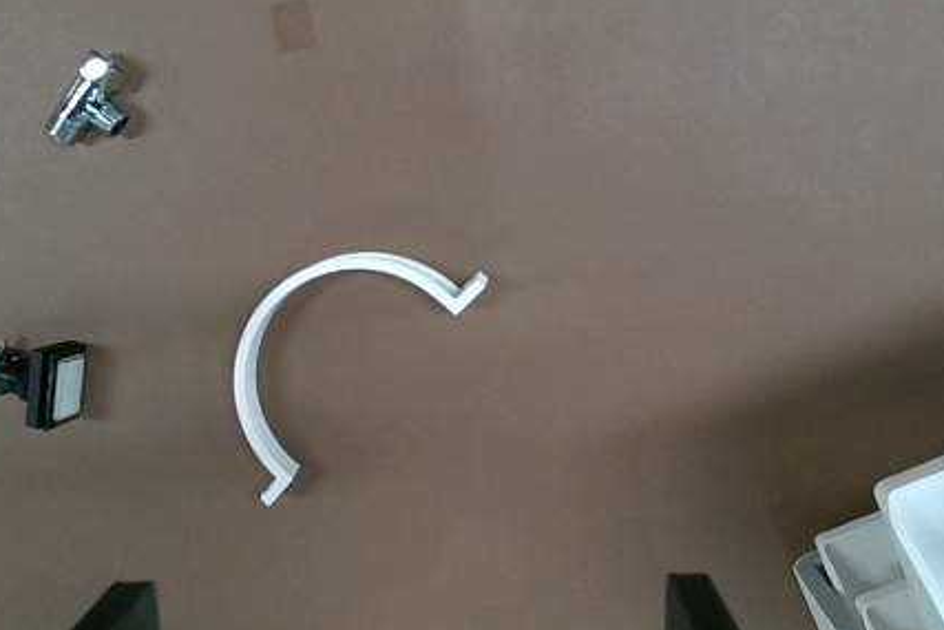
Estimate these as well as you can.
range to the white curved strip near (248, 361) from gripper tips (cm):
38.9
